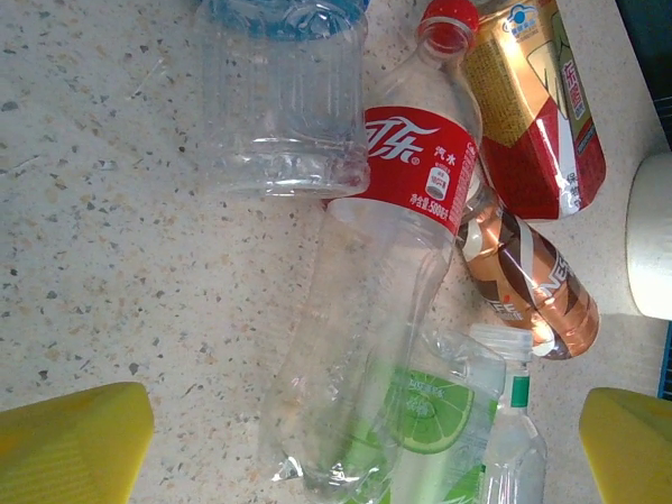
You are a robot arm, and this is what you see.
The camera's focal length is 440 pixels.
Of the brown bottle at (527, 276) or the blue bottle at (281, 91), which would a left-moving sweep hit last? Return JSON. Answer: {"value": "the blue bottle"}
At a constant speed, which of the blue bottle at (281, 91) or the red-and-gold bottle at (533, 102) would the camera reach later if heading straight for it? Return JSON. Answer: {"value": "the red-and-gold bottle"}
Measuring horizontal pixel position from the image's left edge, is the blue bottle at (281, 91) nearer to that edge than the green bottle at (432, 428)? Return JSON. Answer: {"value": "yes"}
Which of the green bottle at (432, 428) or the cola bottle at (381, 259) sits with a smaller gap to the image's upper border? Return JSON. Answer: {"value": "the cola bottle"}
Is the red-and-gold bottle at (533, 102)'s center x pixel coordinate less than the cola bottle at (381, 259)'s? Return JSON. Answer: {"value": "no"}
A sideways reach starts at the red-and-gold bottle at (533, 102) and ends at the green bottle at (432, 428). Which image direction is that, left or right? Return JSON. Answer: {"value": "left"}
